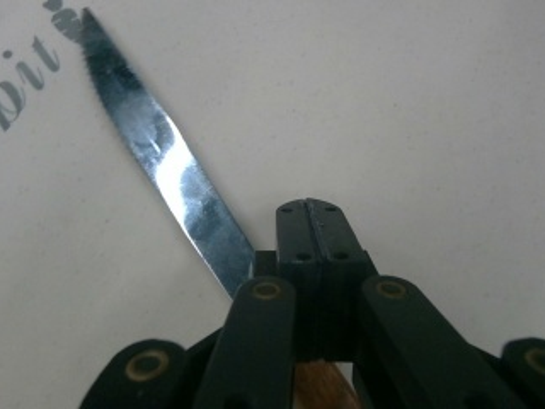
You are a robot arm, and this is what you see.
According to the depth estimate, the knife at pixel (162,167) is 118 millimetres from the camera.
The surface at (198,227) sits 115 millimetres from the camera.
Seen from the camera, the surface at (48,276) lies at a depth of 108 millimetres.
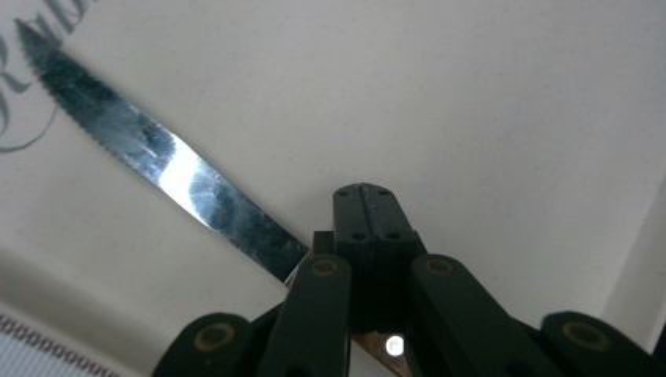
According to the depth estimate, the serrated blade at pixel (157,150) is 108 millimetres from the camera.
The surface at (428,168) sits 121 millimetres from the camera.
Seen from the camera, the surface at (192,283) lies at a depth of 107 millimetres.
